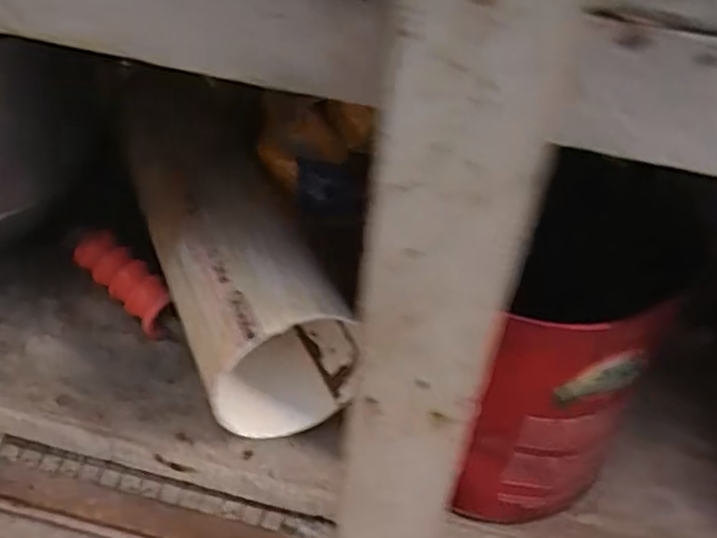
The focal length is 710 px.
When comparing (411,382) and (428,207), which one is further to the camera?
(411,382)

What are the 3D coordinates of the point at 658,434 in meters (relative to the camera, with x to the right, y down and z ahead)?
(0.198, 0.109, 0.477)

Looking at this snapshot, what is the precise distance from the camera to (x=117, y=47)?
0.22 meters

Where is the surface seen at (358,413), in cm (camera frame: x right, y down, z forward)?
(0.0, 5.6, 28.0)

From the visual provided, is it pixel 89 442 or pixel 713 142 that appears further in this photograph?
pixel 89 442

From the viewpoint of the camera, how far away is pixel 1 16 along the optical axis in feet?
0.73

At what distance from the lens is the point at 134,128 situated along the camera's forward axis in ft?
1.46

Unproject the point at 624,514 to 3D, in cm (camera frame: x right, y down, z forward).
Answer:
(15.6, 14.3, 42.6)

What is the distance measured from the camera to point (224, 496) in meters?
0.45

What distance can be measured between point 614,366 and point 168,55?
0.23 m

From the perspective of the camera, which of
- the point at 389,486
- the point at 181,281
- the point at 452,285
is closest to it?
the point at 452,285

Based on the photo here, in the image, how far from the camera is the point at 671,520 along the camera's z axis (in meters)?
0.43

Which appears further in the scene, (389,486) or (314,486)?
(314,486)

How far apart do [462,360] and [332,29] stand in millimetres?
119

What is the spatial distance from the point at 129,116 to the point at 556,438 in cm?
30.9

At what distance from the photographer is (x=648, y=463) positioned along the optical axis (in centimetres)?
46.0

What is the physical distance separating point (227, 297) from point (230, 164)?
0.12 metres

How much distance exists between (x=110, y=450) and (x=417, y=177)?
0.32 meters

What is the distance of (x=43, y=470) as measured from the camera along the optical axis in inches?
17.66

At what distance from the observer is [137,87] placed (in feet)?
1.38

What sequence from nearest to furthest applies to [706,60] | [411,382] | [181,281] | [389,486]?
1. [706,60]
2. [411,382]
3. [389,486]
4. [181,281]

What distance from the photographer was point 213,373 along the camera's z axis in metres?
0.36

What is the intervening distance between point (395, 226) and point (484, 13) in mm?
71
